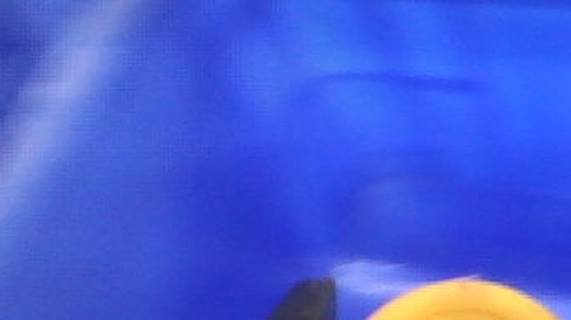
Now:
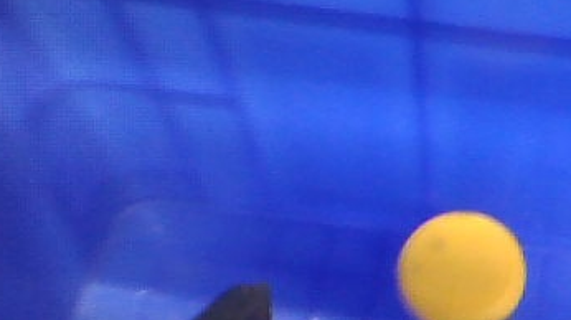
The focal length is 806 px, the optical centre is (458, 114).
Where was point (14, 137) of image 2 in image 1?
[280, 132]
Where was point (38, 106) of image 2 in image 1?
[298, 100]
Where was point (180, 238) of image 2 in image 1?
[425, 213]
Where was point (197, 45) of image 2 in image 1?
[447, 34]
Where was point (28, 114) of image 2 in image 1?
[290, 108]
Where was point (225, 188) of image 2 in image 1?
[466, 165]
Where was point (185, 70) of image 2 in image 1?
[434, 58]
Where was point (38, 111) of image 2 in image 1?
[298, 104]
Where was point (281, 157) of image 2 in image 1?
[525, 136]
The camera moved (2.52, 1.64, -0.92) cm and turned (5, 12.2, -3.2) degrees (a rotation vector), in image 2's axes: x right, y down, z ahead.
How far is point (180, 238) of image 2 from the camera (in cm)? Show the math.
Same point in image 1: (425, 213)
Lens distortion: small
Corrected for the turn = (425, 213) rotated by (-5, -12.2, 3.2) degrees = (239, 283)
Shift in x = 239 − 180 = 59 px
Pixels from centre = 239 − 458 = -219 px
Depth = (focal length × move right − pixels from centre × move ahead) ÷ shift = (806 × 2.52 − (-219) × (-0.92)) ÷ 59 = (2031.12 − 201.48) ÷ 59 = 1829.64 ÷ 59 = 31.0 cm
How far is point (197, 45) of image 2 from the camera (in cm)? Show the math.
Same point in image 1: (447, 34)
Lens distortion: small
Corrected for the turn = (447, 34) rotated by (-5, -12.2, 3.2) degrees = (275, 98)
Shift in x = 275 − 197 = 78 px
Pixels from centre = 275 − 458 = -183 px
Depth = (focal length × move right − pixels from centre × move ahead) ÷ shift = (806 × 2.52 − (-183) × (-0.92)) ÷ 78 = (2031.12 − 168.36) ÷ 78 = 1862.76 ÷ 78 = 23.9 cm
